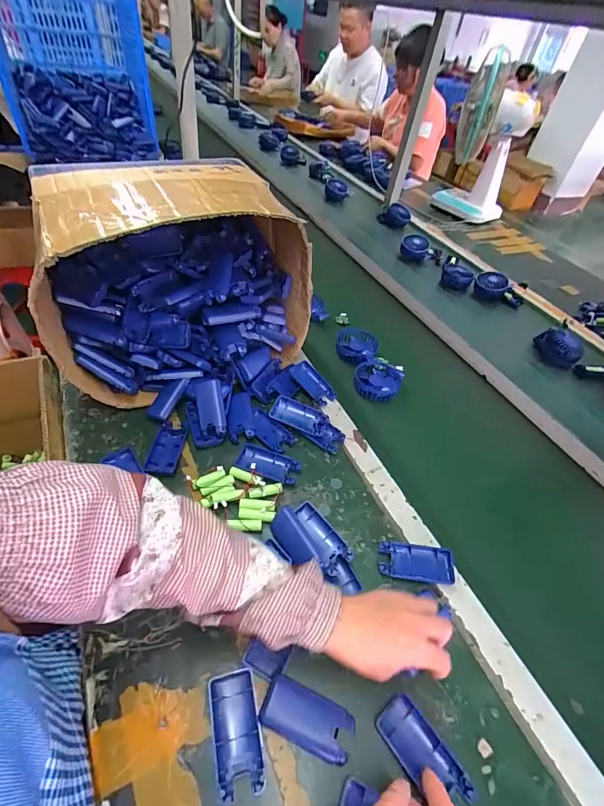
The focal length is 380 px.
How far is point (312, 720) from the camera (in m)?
0.370
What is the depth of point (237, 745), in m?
0.362
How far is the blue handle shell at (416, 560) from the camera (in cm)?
49.7
